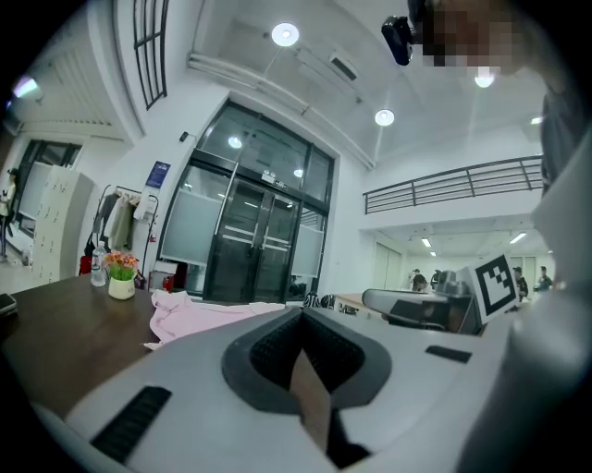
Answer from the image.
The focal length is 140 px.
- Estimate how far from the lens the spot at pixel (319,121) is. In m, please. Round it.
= 3.14
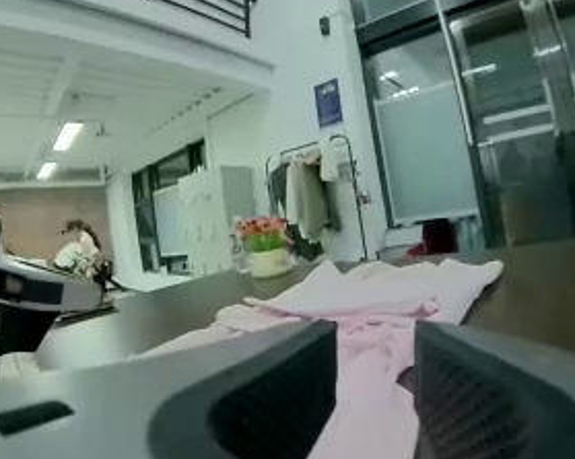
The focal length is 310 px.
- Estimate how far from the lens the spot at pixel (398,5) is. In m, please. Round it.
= 2.51
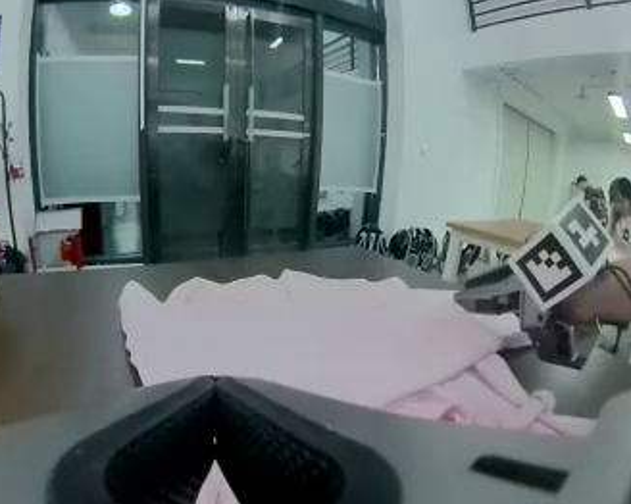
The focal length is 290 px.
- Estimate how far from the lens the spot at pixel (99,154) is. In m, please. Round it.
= 1.82
